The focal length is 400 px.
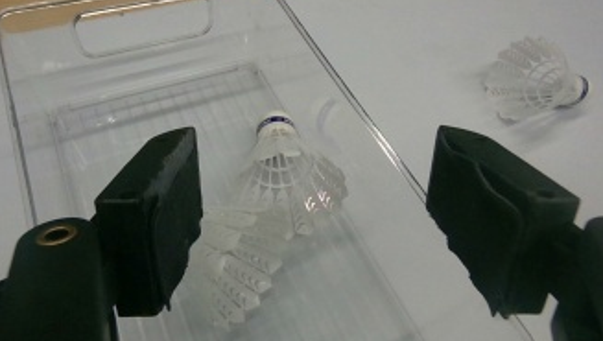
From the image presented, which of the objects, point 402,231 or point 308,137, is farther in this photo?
point 308,137

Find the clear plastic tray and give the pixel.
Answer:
(35, 89)

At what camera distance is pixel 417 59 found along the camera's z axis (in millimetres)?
355

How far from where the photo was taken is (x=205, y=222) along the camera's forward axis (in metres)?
0.190

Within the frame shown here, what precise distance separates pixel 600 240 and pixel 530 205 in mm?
12

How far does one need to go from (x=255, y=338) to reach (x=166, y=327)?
0.046m

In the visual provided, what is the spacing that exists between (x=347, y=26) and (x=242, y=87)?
0.126 meters

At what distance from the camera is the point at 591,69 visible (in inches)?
15.15

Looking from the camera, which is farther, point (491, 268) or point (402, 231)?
point (402, 231)

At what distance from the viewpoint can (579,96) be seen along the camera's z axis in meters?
0.326

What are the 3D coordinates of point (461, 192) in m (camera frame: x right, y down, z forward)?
(0.036, 0.005, 0.091)

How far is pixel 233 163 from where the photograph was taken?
26.5 centimetres

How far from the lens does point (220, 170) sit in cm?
26.0

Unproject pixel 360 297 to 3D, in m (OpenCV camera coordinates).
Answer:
(0.033, 0.073, 0.229)

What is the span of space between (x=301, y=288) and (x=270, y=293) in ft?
0.059

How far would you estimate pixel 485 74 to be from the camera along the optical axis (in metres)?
0.357

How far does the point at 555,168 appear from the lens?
30.8 cm

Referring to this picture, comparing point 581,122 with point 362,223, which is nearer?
point 362,223
